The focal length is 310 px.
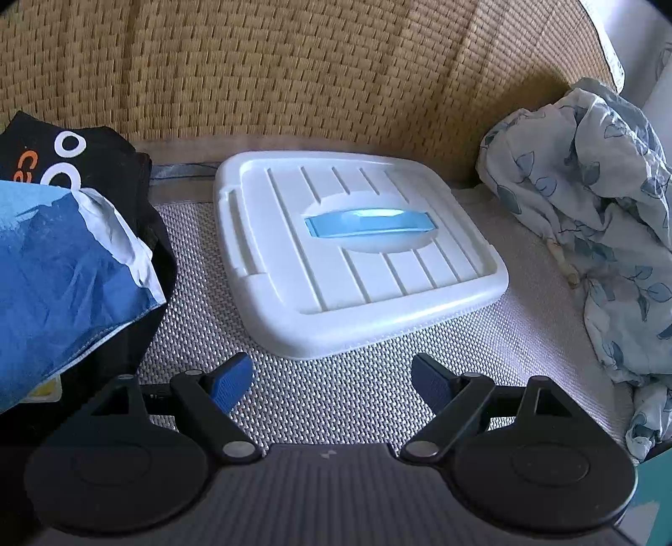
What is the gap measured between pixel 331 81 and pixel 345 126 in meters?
0.06

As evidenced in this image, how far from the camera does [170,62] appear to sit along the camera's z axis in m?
0.19

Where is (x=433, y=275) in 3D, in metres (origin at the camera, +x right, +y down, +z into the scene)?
(0.085, -0.005, 0.252)

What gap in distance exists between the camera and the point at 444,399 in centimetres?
10.8

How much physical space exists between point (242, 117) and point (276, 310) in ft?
0.65

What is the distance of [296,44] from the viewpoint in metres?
0.23

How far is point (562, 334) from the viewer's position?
286 millimetres

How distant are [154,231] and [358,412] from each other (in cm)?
17.6

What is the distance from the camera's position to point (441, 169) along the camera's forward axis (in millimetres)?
386

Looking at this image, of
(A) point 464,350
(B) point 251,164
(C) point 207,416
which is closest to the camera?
(C) point 207,416

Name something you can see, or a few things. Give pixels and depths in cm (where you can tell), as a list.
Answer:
- light blue handle (369,222): 26.6 cm
- mesh mat (336,402)
- black bag (63,146)
- blue plastic bag (63,261): 11.8 cm
- white storage-box lid (357,252): 24.1 cm

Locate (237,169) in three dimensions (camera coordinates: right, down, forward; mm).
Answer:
(-80, -95, 246)

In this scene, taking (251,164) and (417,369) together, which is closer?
(417,369)

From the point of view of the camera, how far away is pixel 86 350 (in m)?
0.12

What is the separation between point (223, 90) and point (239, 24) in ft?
0.22

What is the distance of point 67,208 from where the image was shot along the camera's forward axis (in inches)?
5.04

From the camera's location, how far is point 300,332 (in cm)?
18.1

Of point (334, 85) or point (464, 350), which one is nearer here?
point (464, 350)
